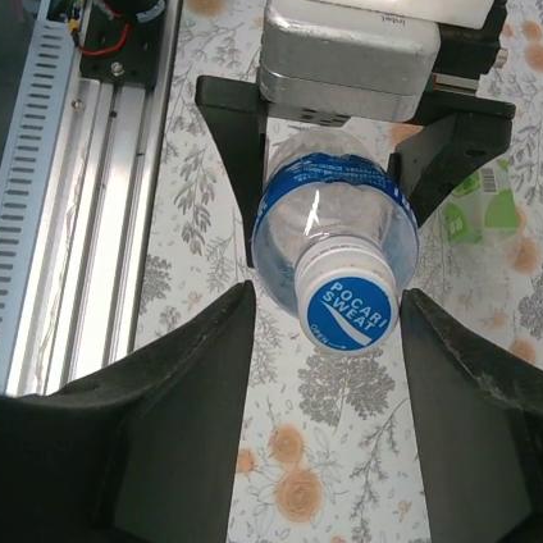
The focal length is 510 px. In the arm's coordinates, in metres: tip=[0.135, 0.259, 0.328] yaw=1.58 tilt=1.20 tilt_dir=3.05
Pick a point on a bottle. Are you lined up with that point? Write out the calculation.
Bottle: pixel (334, 245)
Spot straight below the gripper: (327, 298)
Error right in the picture: about 0.001 m
Error up in the picture: about 0.016 m
Picture right, in the arm's axes = (cos(yaw), sin(yaw)) = (cos(1.58), sin(1.58)) = (-0.009, 1.000)
Picture up, in the arm's axes = (-sin(yaw), cos(yaw)) = (-1.000, -0.009)
Move = error right * picture right + error up * picture up = 0.001 * (-0.009, 1.000) + 0.016 * (-1.000, -0.009) = (-0.016, 0.001) m
Goal = tip + move = (0.135, 0.259) + (-0.016, 0.001) = (0.119, 0.260) m
Distance to move = sqrt((-0.016)^2 + 0.001^2) = 0.016 m
Lined up (within 0.02 m)? 0.016 < 0.02, so yes
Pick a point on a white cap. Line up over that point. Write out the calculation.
White cap: pixel (346, 283)
Spot straight below the gripper: (327, 298)
Error right in the picture: about 0.003 m
Error up in the picture: about 0.003 m
Picture right, in the arm's axes = (cos(yaw), sin(yaw)) = (cos(1.58), sin(1.58)) = (-0.009, 1.000)
Picture up, in the arm's axes = (-sin(yaw), cos(yaw)) = (-1.000, -0.009)
Move = error right * picture right + error up * picture up = 0.003 * (-0.009, 1.000) + 0.003 * (-1.000, -0.009) = (-0.003, 0.003) m
Goal = tip + move = (0.135, 0.259) + (-0.003, 0.003) = (0.132, 0.262) m
Distance to move = sqrt((-0.003)^2 + 0.003^2) = 0.004 m
Lined up already (within 0.02 m)? 0.004 < 0.02, so yes
